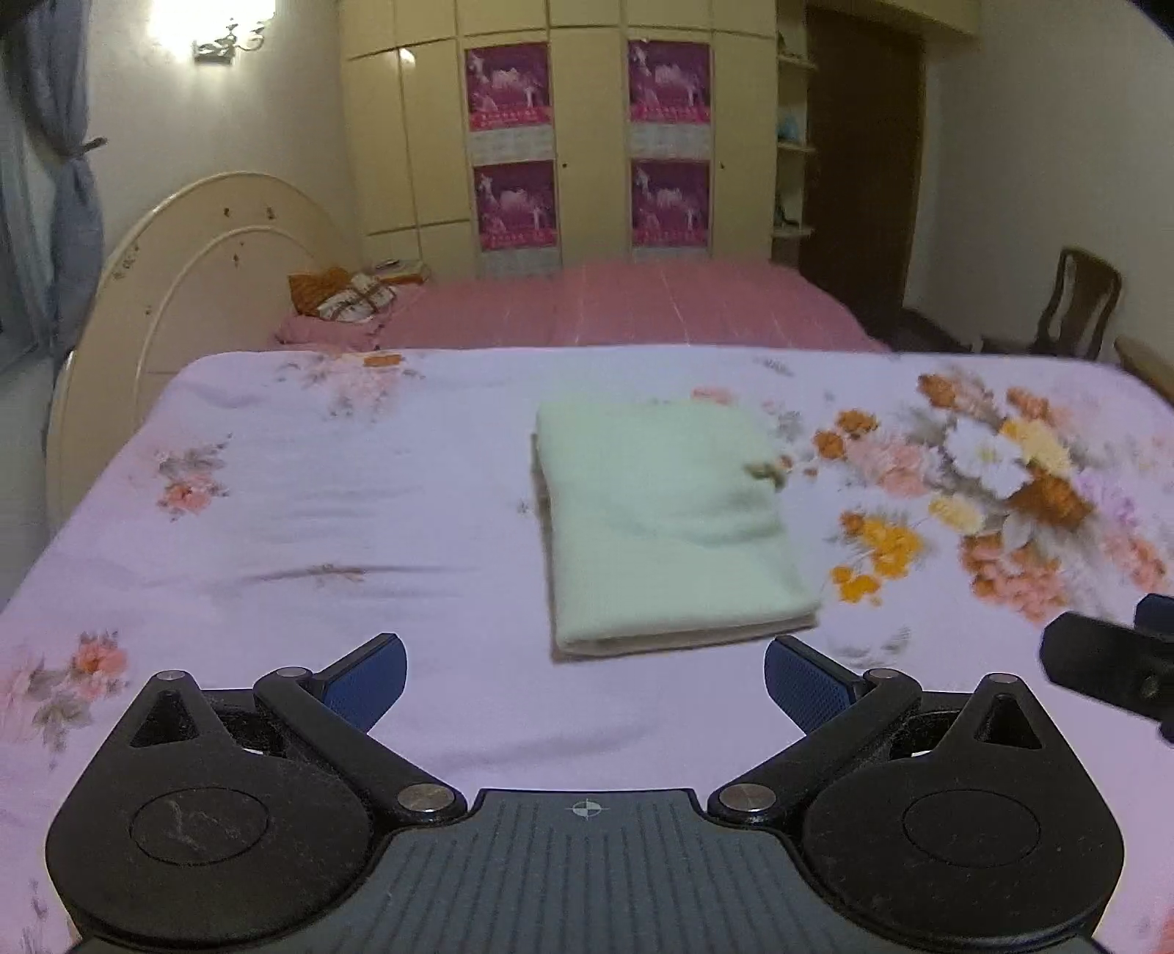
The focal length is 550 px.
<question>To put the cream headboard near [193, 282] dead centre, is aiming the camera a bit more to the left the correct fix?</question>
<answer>yes</answer>
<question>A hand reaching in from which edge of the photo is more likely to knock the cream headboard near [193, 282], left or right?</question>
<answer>left</answer>
